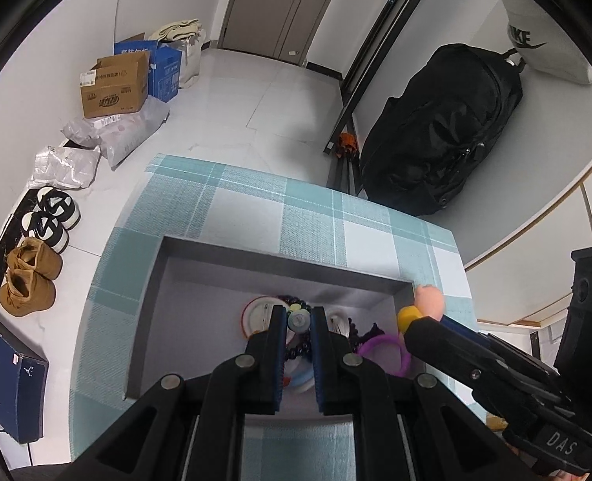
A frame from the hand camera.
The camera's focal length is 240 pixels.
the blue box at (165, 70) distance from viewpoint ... 789mm
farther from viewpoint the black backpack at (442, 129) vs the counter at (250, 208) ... the black backpack
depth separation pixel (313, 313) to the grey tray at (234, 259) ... 36mm
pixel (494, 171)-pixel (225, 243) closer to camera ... pixel (225, 243)
